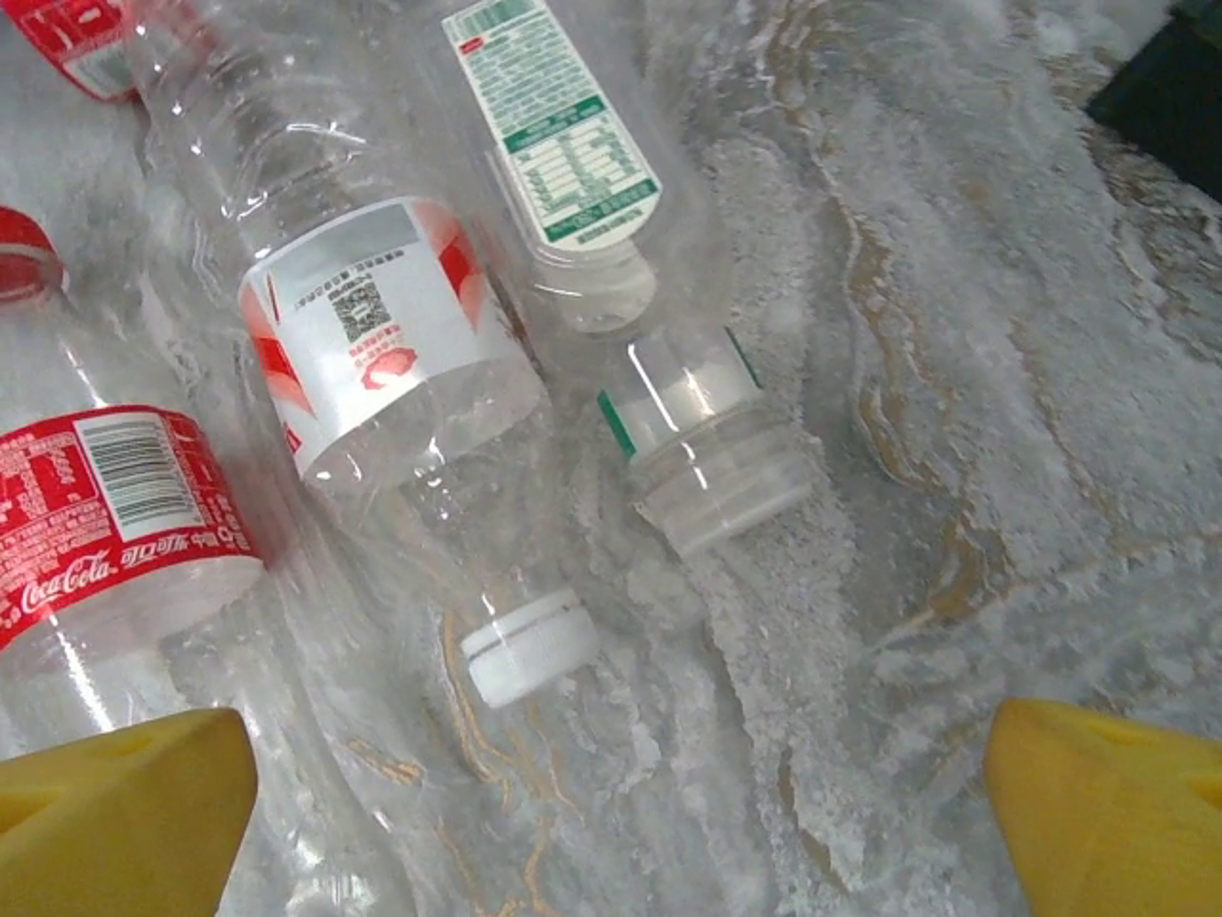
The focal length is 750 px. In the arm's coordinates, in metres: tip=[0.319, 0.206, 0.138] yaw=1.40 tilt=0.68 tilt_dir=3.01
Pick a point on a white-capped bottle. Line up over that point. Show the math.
White-capped bottle: pixel (382, 335)
Where the gripper would land: (635, 684)
Offset right in the image ≈ -0.056 m
Offset up in the image ≈ 0.082 m
Image right, in the arm's axes = (cos(yaw), sin(yaw)) = (cos(1.40), sin(1.40)) = (0.170, 0.985)
Image up, in the arm's axes = (-sin(yaw), cos(yaw)) = (-0.985, 0.170)
Move = offset right * image right + offset up * image up = -0.056 * (0.170, 0.985) + 0.082 * (-0.985, 0.170) = (-0.090, -0.041) m
Target = tip + move = (0.319, 0.206) + (-0.090, -0.041) = (0.229, 0.165) m
Length of the move = sqrt((-0.090)^2 + (-0.041)^2) = 0.099 m
Lined up before moving (within 0.02 m)? 0.099 >= 0.02, so no
